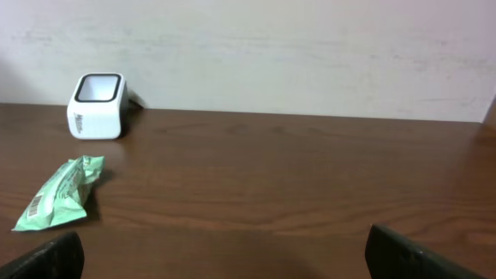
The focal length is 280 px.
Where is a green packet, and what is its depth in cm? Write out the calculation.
Position in the image: (55, 207)
Edges: (41, 229), (98, 157)
Apparent span = sqrt((98 - 41)^2 + (229 - 157)^2) = 92 px
Actual span ≈ 10.4 cm
Depth = focal length * actual span / apparent span = 280 * 10.4 / 92 = 31.7 cm
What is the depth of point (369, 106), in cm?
57.2
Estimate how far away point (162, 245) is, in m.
0.295
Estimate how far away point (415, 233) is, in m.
0.315
